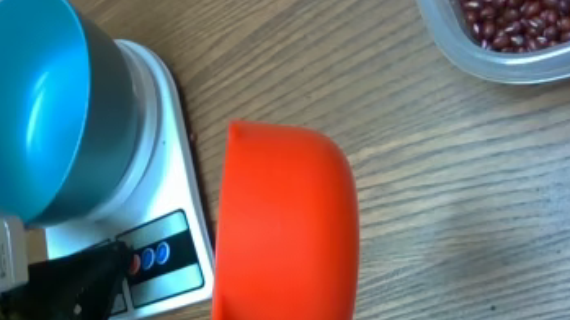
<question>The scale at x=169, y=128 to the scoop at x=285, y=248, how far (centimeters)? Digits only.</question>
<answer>28.5</answer>
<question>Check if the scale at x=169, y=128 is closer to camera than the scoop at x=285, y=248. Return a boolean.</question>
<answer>false</answer>
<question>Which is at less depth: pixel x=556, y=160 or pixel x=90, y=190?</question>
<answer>pixel x=556, y=160</answer>
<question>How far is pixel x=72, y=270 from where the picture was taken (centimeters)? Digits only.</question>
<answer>32.1</answer>
